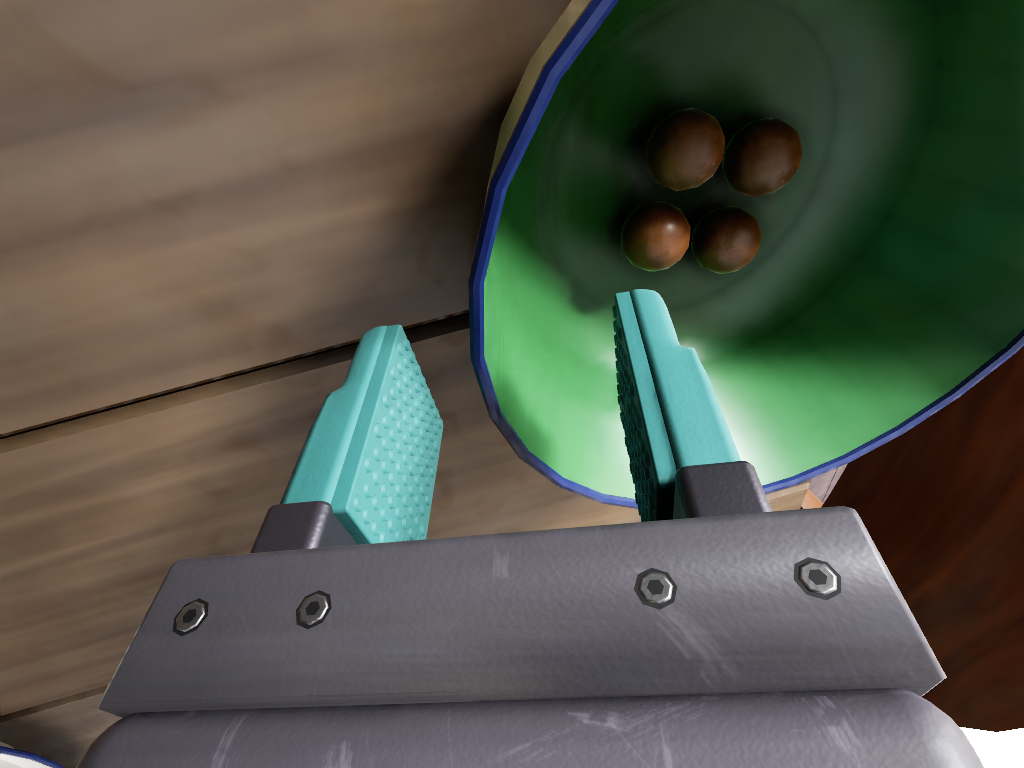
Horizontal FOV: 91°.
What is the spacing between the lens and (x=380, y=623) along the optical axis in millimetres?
62

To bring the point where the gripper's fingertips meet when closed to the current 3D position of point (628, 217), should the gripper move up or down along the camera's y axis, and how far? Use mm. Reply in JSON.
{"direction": "up", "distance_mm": 56}

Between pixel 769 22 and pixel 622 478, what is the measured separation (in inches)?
6.17

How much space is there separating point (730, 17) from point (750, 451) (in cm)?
15.1

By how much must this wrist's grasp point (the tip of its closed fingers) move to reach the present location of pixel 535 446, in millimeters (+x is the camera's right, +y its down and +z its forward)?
(6, 24, 26)

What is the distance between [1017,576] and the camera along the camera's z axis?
1.297 ft

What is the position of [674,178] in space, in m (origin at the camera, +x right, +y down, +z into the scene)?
(0.052, -0.066, 0.162)

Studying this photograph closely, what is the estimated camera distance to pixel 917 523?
0.47 metres

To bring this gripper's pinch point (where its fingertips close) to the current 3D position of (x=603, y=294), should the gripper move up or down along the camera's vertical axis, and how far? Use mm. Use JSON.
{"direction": "up", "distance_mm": 34}

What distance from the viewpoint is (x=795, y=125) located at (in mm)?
183

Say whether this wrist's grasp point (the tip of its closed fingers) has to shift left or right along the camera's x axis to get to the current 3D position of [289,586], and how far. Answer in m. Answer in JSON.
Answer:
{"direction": "left", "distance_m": 0.032}

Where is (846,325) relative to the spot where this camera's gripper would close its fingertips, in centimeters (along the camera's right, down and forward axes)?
(13.5, -1.9, 7.5)

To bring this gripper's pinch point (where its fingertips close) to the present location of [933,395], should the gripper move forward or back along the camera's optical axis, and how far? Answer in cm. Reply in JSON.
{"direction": "forward", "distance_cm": 5.1}

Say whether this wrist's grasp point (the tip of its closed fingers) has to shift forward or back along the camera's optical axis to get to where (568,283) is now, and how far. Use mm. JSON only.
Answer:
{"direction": "forward", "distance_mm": 75}

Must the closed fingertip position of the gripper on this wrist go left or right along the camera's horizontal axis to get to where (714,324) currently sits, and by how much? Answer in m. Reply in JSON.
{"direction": "right", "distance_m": 0.090}

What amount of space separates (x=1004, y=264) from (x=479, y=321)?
181 mm

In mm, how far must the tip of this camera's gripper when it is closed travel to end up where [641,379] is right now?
44

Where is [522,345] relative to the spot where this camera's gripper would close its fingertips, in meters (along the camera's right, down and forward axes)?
(0.002, -0.009, 0.050)

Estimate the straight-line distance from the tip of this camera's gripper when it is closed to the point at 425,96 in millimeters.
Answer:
91

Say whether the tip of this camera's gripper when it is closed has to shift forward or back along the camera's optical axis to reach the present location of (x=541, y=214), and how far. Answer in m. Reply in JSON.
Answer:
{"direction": "forward", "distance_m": 0.053}
